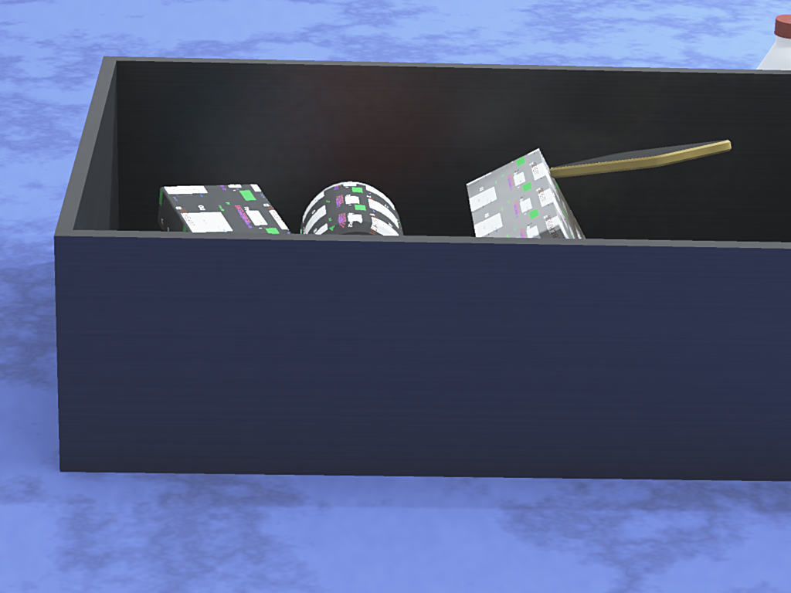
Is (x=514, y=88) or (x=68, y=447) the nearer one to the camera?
(x=68, y=447)

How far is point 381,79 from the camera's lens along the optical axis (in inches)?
74.48

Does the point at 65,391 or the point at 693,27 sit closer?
the point at 65,391

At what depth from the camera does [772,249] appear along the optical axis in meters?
1.540

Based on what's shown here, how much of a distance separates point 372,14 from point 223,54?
0.765ft

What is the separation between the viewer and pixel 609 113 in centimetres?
191.0

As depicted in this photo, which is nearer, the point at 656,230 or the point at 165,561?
the point at 165,561

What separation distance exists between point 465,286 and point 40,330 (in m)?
0.410

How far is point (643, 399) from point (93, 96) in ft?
1.642

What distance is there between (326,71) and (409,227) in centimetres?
15.0

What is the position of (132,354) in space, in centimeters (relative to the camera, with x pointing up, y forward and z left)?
(-3.8, 155.3, 17.3)

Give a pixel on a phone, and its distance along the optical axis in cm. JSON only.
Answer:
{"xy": [640, 159], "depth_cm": 174.3}

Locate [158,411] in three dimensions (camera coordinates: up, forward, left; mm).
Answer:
(-76, 1569, 157)

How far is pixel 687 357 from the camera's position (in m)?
1.568

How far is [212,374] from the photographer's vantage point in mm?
1560

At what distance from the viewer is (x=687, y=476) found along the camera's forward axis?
1.601 metres

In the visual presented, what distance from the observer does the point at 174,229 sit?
170.8cm

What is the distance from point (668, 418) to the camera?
1.584 m
